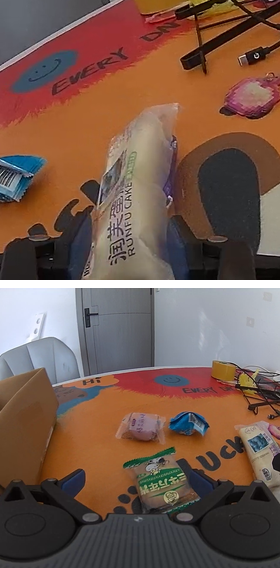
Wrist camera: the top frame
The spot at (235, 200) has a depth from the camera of 20.0 cm.
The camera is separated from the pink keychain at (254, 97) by 25.8 cm.
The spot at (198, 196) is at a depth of 21.3 cm.
